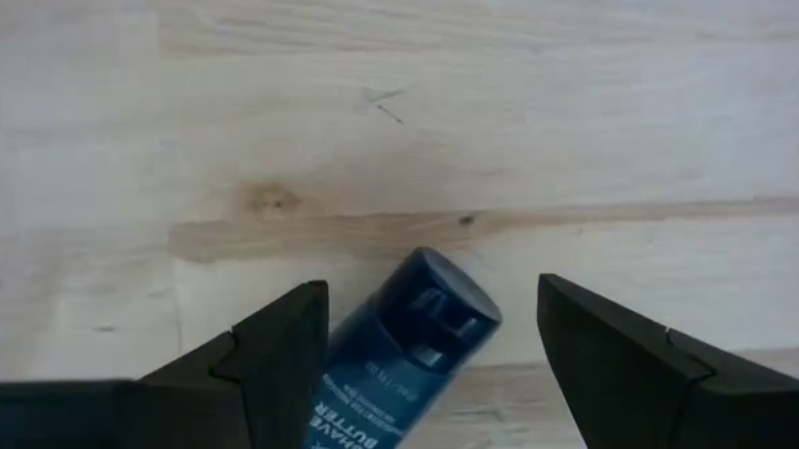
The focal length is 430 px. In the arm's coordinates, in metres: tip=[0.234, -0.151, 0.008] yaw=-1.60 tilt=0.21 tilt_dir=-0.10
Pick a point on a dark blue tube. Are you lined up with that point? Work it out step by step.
Dark blue tube: pixel (400, 343)
Where the gripper would land: (430, 289)
Gap right in the image: about -0.009 m
Gap up in the image: about -0.010 m
Image right, in the arm's axes = (cos(yaw), sin(yaw)) = (cos(-1.60), sin(-1.60)) = (-0.029, -1.000)
Image up, in the arm's axes = (-sin(yaw), cos(yaw)) = (1.000, -0.029)
Move = gap right * image right + gap up * image up = -0.009 * (-0.029, -1.000) + (-0.010) * (1.000, -0.029) = (-0.010, 0.009) m
Goal = tip + move = (0.234, -0.151) + (-0.010, 0.009) = (0.224, -0.142) m
Length of the move = sqrt((-0.010)^2 + 0.009^2) = 0.013 m
Lined up (within 0.02 m)? 0.013 < 0.02, so yes
